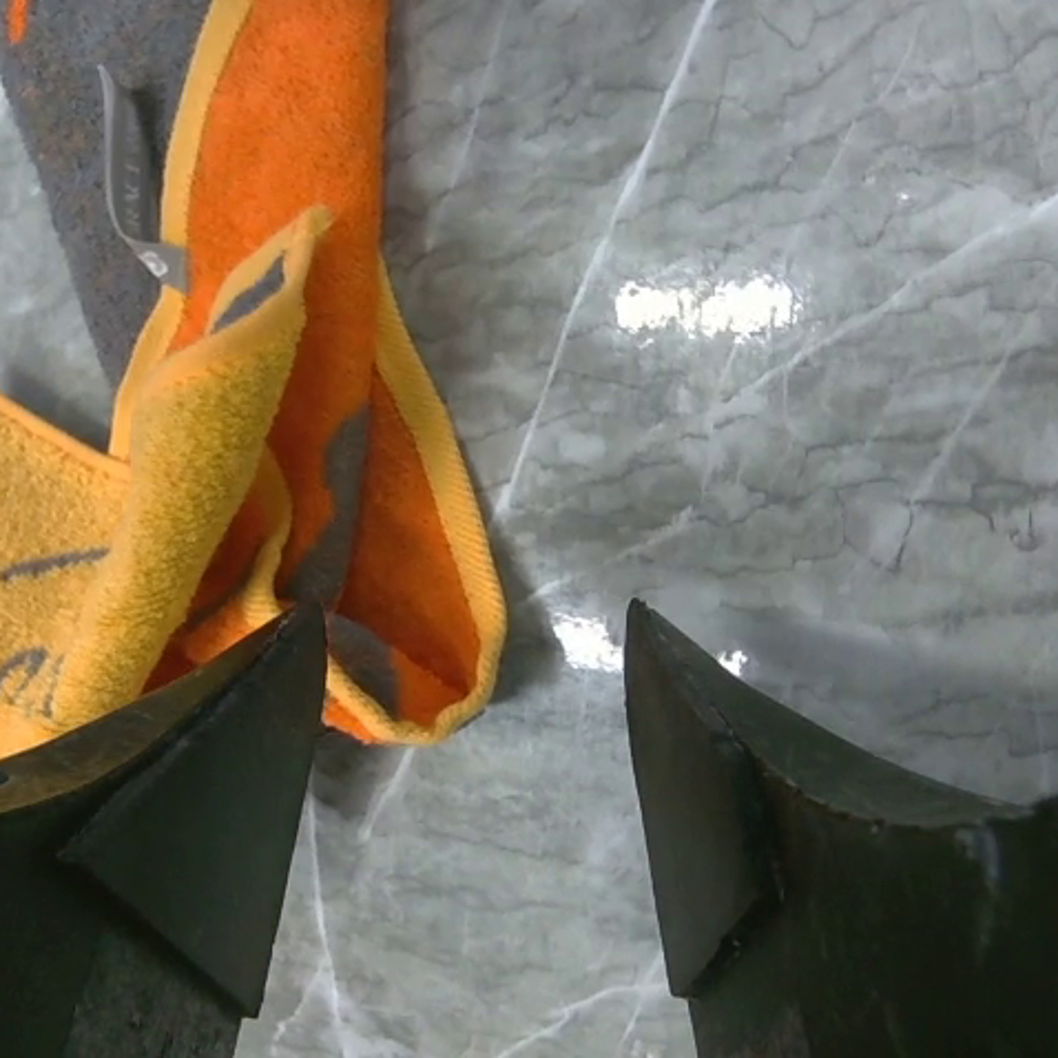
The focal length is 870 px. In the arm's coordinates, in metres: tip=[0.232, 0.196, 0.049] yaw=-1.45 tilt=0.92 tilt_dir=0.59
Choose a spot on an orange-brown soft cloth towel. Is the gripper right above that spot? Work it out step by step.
Orange-brown soft cloth towel: pixel (279, 470)
Where the gripper would land: (577, 595)
Error right in the image ≈ -0.060 m
Error up in the image ≈ 0.026 m
Image right, in the arm's axes = (cos(yaw), sin(yaw)) = (cos(-1.45), sin(-1.45)) = (0.121, -0.993)
Image up, in the arm's axes = (-sin(yaw), cos(yaw)) = (0.993, 0.121)
Move = error right × image right + error up × image up = -0.060 × (0.121, -0.993) + 0.026 × (0.993, 0.121) = (0.019, 0.063) m
Goal = tip + move = (0.232, 0.196) + (0.019, 0.063) = (0.251, 0.259) m
Length of the move = √(0.019² + 0.063²) = 0.066 m
Lined up (within 0.02 m)? 0.066 ≥ 0.02, so no
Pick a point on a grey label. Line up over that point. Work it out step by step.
Grey label: pixel (133, 204)
Where the gripper would land: (577, 595)
Error right in the image ≈ -0.116 m
Error up in the image ≈ 0.094 m
Image right, in the arm's axes = (cos(yaw), sin(yaw)) = (cos(-1.45), sin(-1.45)) = (0.121, -0.993)
Image up, in the arm's axes = (-sin(yaw), cos(yaw)) = (0.993, 0.121)
Move = error right × image right + error up × image up = -0.116 × (0.121, -0.993) + 0.094 × (0.993, 0.121) = (0.079, 0.127) m
Goal = tip + move = (0.232, 0.196) + (0.079, 0.127) = (0.311, 0.323) m
Length of the move = √(0.079² + 0.127²) = 0.150 m
Lined up already (within 0.02 m)? 0.150 ≥ 0.02, so no
